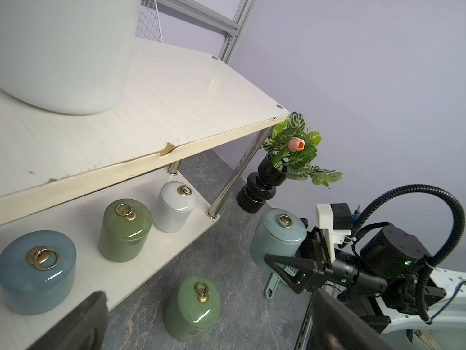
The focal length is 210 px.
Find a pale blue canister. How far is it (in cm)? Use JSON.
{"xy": [35, 267], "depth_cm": 23.4}
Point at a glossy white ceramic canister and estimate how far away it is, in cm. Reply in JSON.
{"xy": [54, 48], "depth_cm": 9.7}
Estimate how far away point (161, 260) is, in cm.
39.6
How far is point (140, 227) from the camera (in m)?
0.33
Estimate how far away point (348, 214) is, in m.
0.31
